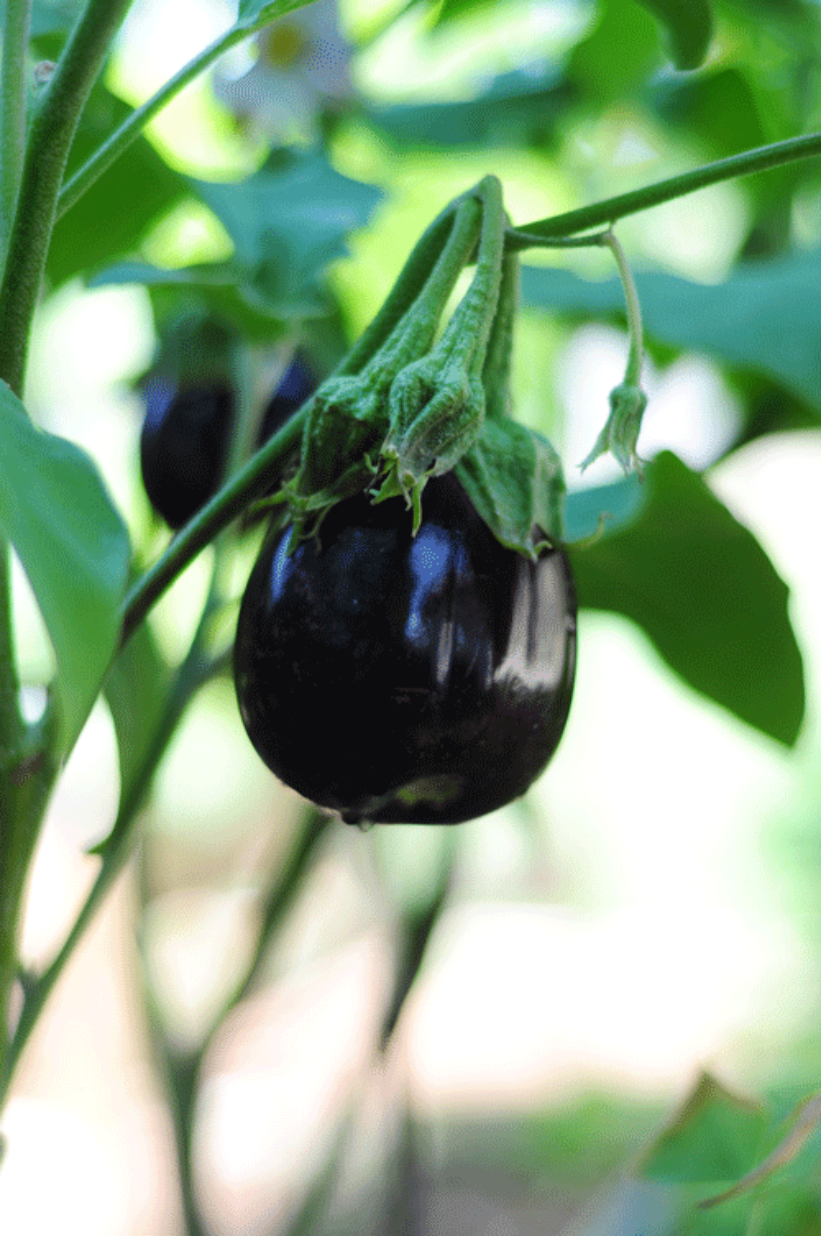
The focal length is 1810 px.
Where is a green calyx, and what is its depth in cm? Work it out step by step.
Location: (434, 399)
Opposite edges: (414, 531), (499, 186)
Span in pixels = sqrt((499 - 414)^2 + (531 - 186)^2) = 355 px
Real span: about 7.4 cm
Distance = focal length * real span / span in pixels = 1810 * 7.4 / 355 = 37.7 cm
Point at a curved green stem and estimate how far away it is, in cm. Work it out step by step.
Location: (631, 311)
Opposite edges: (613, 232), (639, 384)
Span in pixels = sqrt((639 - 613)^2 + (384 - 232)^2) = 154 px
Real span: about 3.2 cm
Distance = focal length * real span / span in pixels = 1810 * 3.2 / 154 = 37.6 cm
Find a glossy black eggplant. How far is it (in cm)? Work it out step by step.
Location: (406, 660)
Opposite edges: (235, 654), (573, 670)
Span in pixels = sqrt((573 - 235)^2 + (670 - 654)^2) = 338 px
Real span: about 7.1 cm
Distance = focal length * real span / span in pixels = 1810 * 7.1 / 338 = 38.0 cm
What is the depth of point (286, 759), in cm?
38.1
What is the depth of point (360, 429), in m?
0.369
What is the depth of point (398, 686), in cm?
37.1
